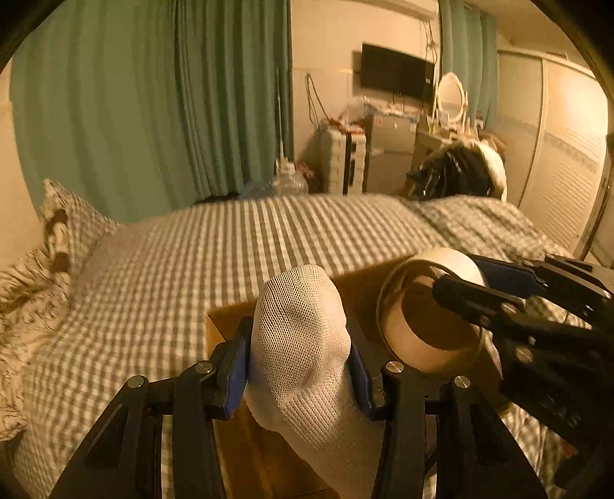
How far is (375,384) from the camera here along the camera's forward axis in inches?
2.70

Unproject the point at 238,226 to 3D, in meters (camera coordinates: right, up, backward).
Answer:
(-0.116, 0.070, -0.445)

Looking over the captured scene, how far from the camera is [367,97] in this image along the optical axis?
5.240ft

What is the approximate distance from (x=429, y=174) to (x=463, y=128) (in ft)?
4.227

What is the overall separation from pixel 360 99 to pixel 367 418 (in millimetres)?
2171

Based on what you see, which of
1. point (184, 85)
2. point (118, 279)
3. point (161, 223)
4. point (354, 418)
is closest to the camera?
point (354, 418)

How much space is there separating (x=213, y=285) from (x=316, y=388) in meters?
0.295

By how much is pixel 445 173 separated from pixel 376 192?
0.755 meters

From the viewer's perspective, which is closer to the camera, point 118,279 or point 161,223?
point 118,279

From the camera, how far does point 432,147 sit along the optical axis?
5.020 ft

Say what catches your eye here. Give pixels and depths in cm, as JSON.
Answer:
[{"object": "white sock", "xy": [302, 345], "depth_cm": 8.5}]

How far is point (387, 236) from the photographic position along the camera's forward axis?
413 mm

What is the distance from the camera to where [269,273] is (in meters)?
0.352

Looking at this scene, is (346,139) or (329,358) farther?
(346,139)

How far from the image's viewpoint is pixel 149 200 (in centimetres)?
111.4

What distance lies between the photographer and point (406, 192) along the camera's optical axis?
1.490 meters

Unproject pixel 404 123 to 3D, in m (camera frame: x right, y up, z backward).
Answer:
(0.819, 1.067, -1.447)

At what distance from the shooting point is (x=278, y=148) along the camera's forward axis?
1.922 m
